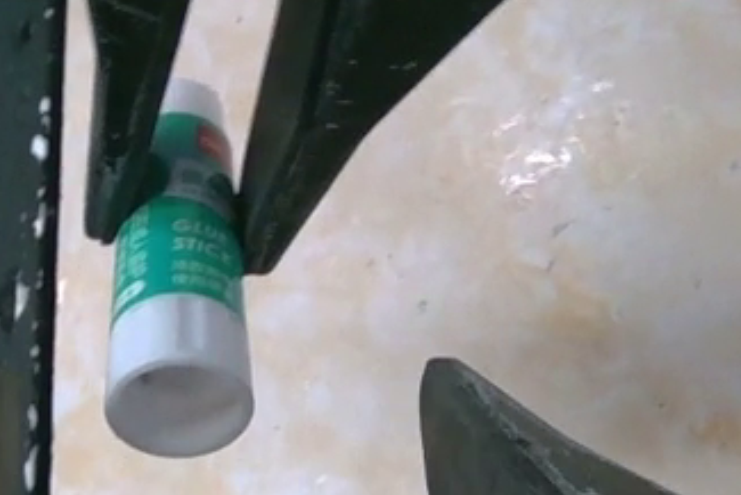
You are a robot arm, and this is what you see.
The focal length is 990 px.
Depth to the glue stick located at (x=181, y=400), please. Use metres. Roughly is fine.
0.13m

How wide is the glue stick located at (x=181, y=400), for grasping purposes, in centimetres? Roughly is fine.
2cm

